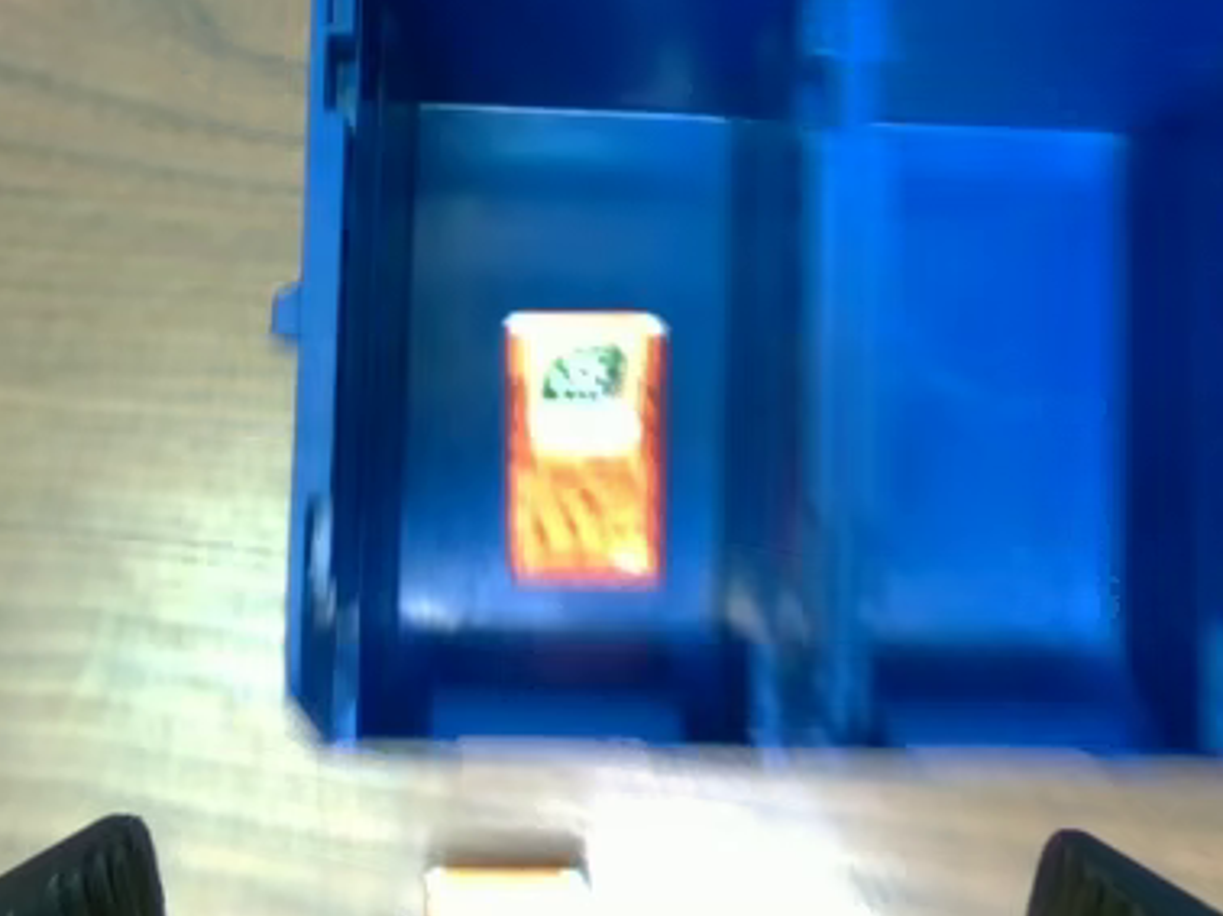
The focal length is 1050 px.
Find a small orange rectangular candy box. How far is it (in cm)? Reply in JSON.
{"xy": [583, 354], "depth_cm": 23.0}
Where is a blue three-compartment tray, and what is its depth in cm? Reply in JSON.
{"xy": [1108, 221], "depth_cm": 27.3}
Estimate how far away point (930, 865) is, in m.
0.268
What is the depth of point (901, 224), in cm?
27.4
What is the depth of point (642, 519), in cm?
23.4
